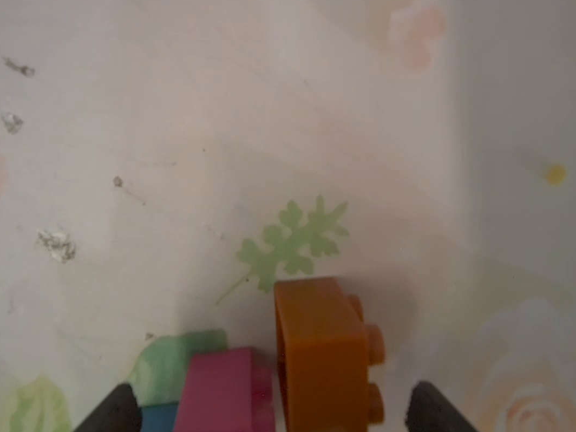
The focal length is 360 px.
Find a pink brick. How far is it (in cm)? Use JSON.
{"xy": [226, 419], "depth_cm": 9.3}
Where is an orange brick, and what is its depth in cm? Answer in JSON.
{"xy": [331, 348], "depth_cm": 8.8}
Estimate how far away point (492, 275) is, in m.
0.12
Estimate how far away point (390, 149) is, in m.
0.11
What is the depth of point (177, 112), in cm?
10.7
